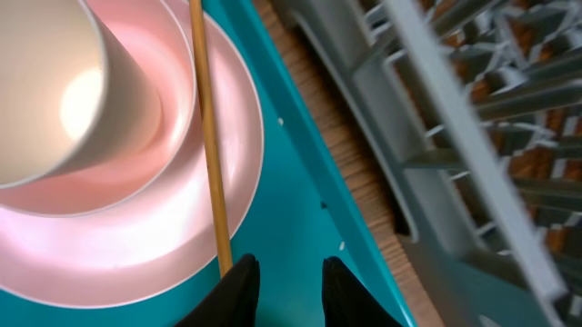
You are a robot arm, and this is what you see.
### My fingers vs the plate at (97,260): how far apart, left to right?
Looks like 11.7 centimeters to the left.

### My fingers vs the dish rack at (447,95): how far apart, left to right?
Looks like 5.3 centimeters to the right.

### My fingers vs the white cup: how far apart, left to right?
Looks like 12.2 centimeters to the left.

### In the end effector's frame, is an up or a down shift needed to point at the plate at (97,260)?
The gripper should go down.

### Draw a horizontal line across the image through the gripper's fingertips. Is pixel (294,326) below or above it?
In the image, pixel (294,326) is below the gripper's fingertips.

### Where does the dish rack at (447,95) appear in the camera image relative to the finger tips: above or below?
The dish rack at (447,95) appears above the finger tips in the camera image.

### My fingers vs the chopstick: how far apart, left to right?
Looks like 5.3 centimeters to the left.

